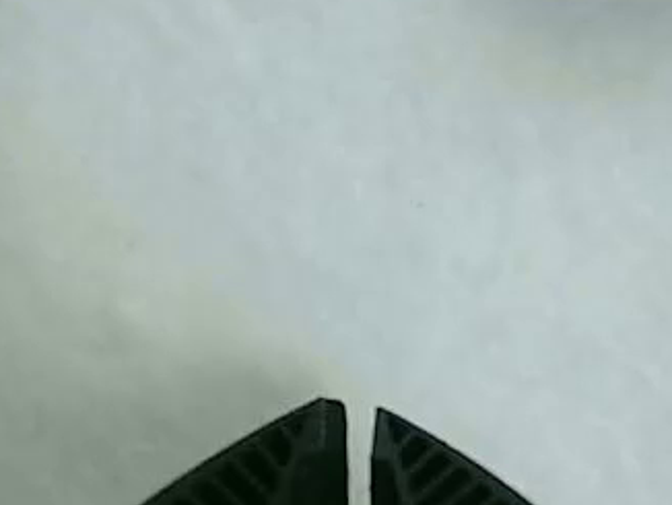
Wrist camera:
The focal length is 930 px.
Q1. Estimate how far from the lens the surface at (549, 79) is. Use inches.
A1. 5.9 inches.

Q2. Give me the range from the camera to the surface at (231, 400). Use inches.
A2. 5.6 inches.

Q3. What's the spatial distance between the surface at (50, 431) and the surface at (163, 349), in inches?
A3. 0.8 inches.

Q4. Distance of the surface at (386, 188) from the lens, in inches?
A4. 5.8 inches.

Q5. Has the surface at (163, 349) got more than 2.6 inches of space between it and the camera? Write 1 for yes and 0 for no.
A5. 1

